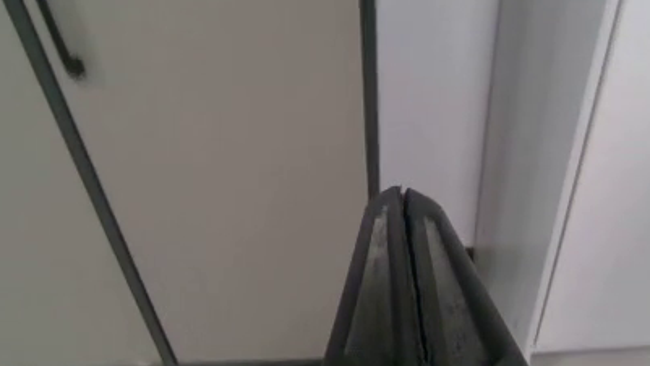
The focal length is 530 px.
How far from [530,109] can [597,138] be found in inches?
5.24

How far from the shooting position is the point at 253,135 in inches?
18.86

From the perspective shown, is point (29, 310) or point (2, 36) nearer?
point (2, 36)

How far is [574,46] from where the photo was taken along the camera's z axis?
47.7 cm

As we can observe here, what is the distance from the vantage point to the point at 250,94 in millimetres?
458

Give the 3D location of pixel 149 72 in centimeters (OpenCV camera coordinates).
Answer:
(-14.3, -9.0, 45.5)

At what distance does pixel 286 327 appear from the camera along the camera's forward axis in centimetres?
62.1

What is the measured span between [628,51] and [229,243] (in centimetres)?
40.4

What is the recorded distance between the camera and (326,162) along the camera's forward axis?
49.2 centimetres

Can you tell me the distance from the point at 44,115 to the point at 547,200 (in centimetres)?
48.8

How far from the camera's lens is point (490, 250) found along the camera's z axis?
0.787 m

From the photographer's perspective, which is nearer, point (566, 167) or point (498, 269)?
point (566, 167)

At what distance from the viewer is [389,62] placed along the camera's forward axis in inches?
28.97

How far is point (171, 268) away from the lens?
57.0 cm

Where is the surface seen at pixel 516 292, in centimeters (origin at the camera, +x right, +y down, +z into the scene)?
(25.0, 14.3, 66.6)

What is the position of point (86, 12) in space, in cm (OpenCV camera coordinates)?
(-18.3, -13.1, 43.3)

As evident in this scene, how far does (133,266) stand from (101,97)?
191 millimetres

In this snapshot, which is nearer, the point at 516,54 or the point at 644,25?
the point at 644,25

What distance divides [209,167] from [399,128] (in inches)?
14.50

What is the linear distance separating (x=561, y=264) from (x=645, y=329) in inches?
7.08

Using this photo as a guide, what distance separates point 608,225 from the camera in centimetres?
52.6
